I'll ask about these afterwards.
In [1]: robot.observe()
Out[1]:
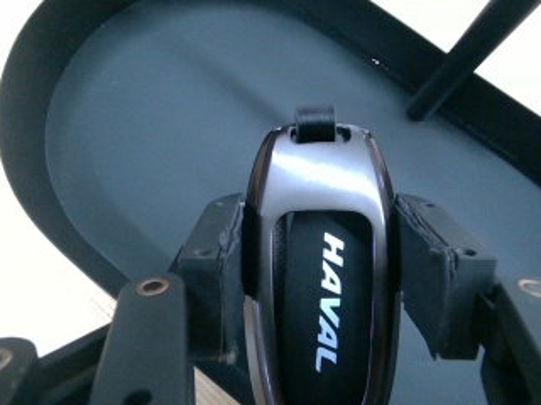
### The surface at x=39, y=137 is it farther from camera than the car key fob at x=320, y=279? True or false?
True

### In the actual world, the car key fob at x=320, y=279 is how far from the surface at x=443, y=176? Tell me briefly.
Somewhere around 110mm.

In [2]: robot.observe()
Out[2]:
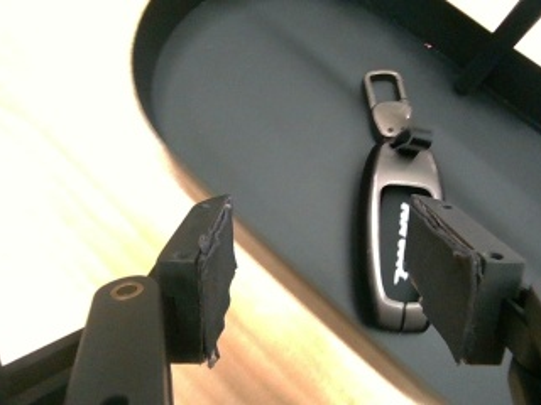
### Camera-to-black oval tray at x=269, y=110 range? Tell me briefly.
Depth: 200mm.

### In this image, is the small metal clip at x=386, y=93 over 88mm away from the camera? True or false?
True

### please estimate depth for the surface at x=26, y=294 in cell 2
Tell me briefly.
I'd estimate 173mm.

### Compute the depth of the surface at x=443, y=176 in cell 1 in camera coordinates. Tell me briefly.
I'd estimate 167mm.

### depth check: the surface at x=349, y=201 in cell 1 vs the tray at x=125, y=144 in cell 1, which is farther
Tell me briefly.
The tray at x=125, y=144 in cell 1 is further.

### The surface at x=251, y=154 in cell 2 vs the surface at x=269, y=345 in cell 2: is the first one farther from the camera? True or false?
True

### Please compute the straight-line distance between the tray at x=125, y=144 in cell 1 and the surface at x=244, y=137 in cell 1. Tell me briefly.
My estimate is 54mm.

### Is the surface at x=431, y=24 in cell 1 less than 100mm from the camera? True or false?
False

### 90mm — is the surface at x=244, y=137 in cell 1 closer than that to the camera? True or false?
False

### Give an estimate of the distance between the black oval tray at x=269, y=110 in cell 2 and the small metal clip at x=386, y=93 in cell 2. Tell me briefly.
Estimated: 66mm.

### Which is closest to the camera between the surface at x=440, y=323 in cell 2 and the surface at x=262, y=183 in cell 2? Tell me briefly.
The closer one is the surface at x=440, y=323 in cell 2.

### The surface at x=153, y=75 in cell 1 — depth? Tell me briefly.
The depth is 178mm.

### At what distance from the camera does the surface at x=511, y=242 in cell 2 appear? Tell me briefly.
It's roughly 178mm from the lens.

